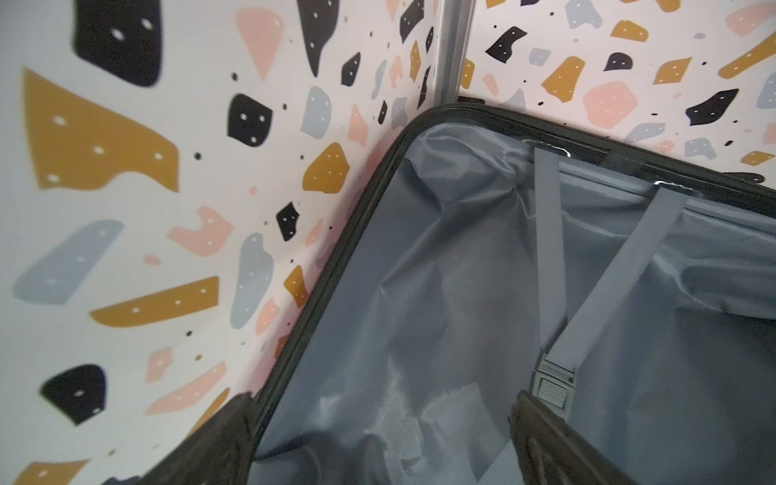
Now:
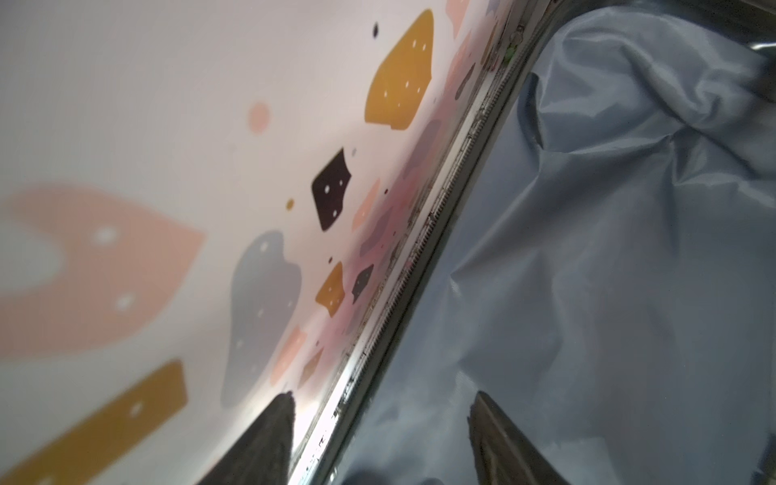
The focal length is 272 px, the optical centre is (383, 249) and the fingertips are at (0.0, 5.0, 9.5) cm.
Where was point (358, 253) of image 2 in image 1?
[314, 264]
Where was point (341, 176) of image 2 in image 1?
[292, 214]
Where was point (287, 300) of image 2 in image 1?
[265, 274]
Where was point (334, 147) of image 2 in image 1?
[287, 200]
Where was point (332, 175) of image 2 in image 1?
[287, 213]
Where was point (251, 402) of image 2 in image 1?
[244, 336]
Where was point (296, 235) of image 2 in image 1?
[269, 238]
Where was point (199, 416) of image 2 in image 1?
[222, 322]
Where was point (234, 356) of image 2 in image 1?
[238, 293]
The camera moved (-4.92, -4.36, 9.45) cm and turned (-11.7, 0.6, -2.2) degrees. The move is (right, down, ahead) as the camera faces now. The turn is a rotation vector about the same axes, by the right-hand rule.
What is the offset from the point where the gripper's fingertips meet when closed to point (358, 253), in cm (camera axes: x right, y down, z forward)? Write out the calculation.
In image 1: (314, 264)
Lens distortion: small
With the camera's turn undone = (314, 264) rotated by (11.7, -0.6, 2.2) degrees = (311, 205)
Parallax in y = 205 − 253 = -48 px
Pixels from centre = 205 − 249 = -44 px
Depth = (focal length × move down − pixels from centre × move ahead) ÷ parallax = (272 × (-4.36) − (-44) × 9.45) ÷ (-48) = (-1185.92 − (-415.8)) ÷ (-48) = -770.12 ÷ (-48) = 16.0 cm
Right of the camera = (x − centre x) × depth ÷ focal length = (358 − 383) × 16.0 ÷ 272 = -1.5 cm
Down from the camera = (y − centre y) × depth ÷ focal length = (253 − 249) × 16.0 ÷ 272 = 0.2 cm
Offset = (right, down, depth) − fingertips = (-1.5, 0.2, 16.0) − (0.0, 5.0, 9.5) = (-1.5, -4.8, 6.5) cm
Between the fingers? no
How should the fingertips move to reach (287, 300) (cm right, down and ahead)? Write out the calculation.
In image 1: (265, 274)
Lens distortion: small
With the camera's turn undone = (265, 274) rotated by (11.7, -0.6, 2.2) degrees = (261, 214)
Parallax in y = 214 − 300 = -86 px
Pixels from centre = 214 − 249 = -35 px
Depth = (focal length × move down − pixels from centre × move ahead) ÷ parallax = (272 × (-4.36) − (-35) × 9.45) ÷ (-86) = (-1185.92 − (-330.75)) ÷ (-86) = -855.17 ÷ (-86) = 9.9 cm
Right of the camera ≈ -3.5 cm
Down from the camera ≈ 1.7 cm
Offset = (right, down, depth) − fingertips = (-3.5, 1.7, 9.9) − (0.0, 5.0, 9.5) = (-3.5, -3.3, 0.4) cm
Between the fingers? no
